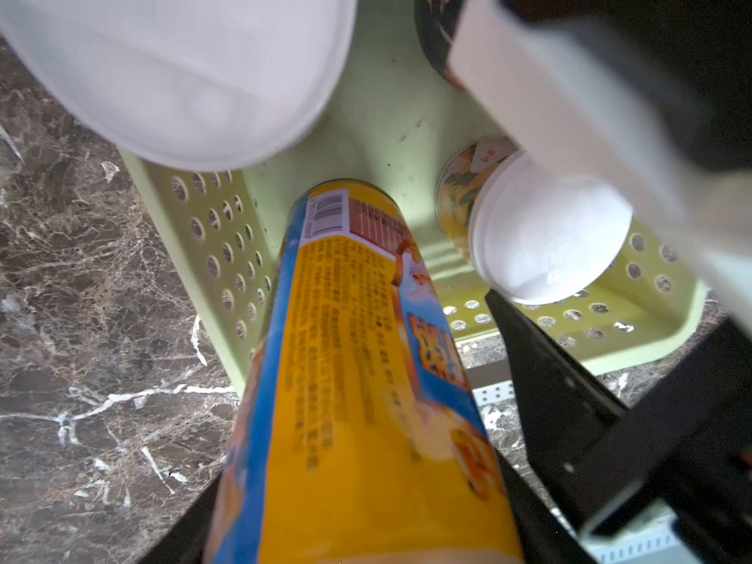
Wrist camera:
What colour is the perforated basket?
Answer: Pale green
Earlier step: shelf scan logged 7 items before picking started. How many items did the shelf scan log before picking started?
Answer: 7 items
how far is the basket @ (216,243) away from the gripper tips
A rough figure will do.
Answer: 101 mm
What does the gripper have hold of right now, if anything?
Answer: It looks to be holding a yellow and blue canister with printed labelling.
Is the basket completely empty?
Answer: No, there are containers in it.
